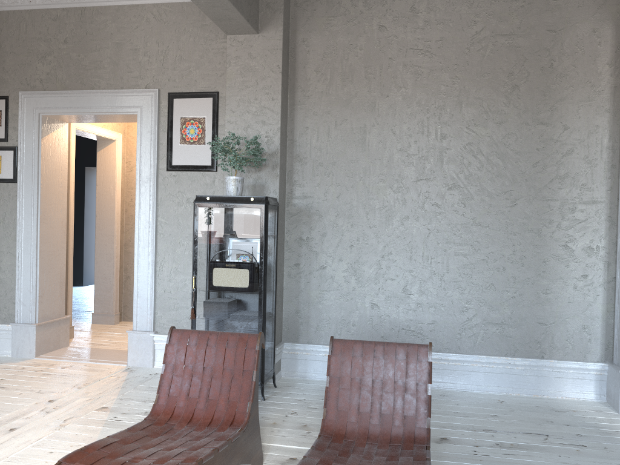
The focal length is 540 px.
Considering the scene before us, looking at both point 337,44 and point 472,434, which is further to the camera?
point 337,44

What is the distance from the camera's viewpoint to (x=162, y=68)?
4.62 m

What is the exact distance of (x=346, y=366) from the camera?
102 inches

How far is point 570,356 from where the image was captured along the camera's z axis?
4.08 metres

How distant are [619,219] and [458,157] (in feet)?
4.10

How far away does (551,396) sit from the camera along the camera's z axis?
4081 mm

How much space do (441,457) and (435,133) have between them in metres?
2.40

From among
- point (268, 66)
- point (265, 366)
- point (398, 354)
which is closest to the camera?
point (398, 354)

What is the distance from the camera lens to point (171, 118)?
4605 millimetres

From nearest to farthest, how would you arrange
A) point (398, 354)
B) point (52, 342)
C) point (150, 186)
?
point (398, 354) → point (150, 186) → point (52, 342)

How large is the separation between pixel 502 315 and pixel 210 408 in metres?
2.47

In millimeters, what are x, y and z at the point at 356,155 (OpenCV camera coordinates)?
(188, -621, 4347)

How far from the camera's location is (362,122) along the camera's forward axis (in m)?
4.33

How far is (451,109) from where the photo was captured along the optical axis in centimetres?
421

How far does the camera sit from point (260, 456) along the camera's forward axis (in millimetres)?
2784

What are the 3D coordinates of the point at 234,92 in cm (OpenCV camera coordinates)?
(-79, -113, 431)

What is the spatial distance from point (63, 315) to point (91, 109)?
6.58 ft

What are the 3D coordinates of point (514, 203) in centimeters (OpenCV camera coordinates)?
(140, -23, 414)

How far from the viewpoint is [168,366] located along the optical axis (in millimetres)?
2746

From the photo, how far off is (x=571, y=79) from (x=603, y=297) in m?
1.66

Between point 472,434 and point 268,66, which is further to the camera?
point 268,66

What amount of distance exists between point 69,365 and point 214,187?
1.98 m

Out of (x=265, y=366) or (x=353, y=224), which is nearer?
(x=265, y=366)
